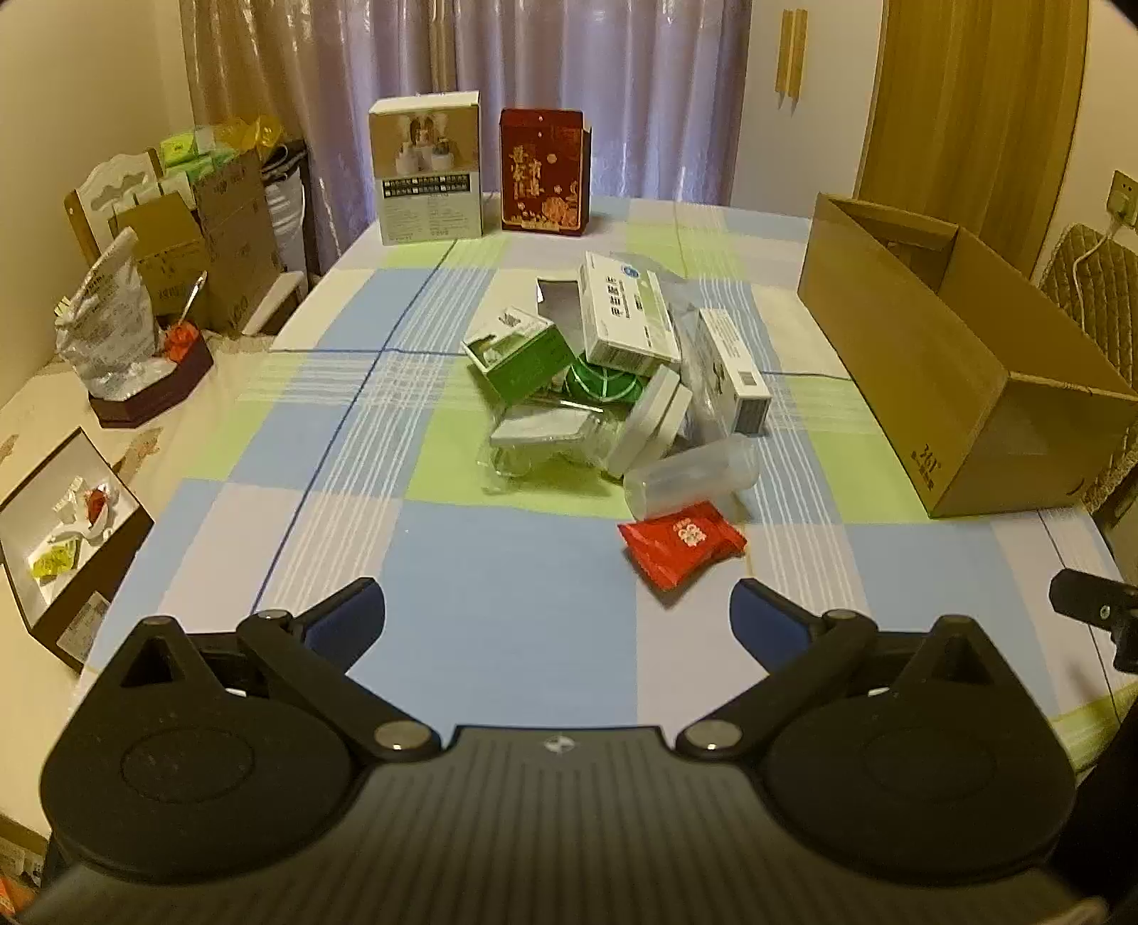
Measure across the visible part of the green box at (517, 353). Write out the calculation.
True size ~ 5.7 cm
Edge pixels: (485, 380), (553, 324)
Size in the image = sqrt((553 - 485)**2 + (380 - 324)**2) = 88 px
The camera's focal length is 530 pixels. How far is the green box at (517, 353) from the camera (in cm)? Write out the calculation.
Depth = focal length * true size / size in the image = 530 * 5.7 / 88 = 34.3 cm
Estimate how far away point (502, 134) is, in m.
0.562
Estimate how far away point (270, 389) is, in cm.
42.3
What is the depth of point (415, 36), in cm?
112.1
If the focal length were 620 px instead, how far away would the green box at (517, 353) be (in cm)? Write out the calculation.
Depth = focal length * true size / size in the image = 620 * 5.7 / 88 = 40.2 cm
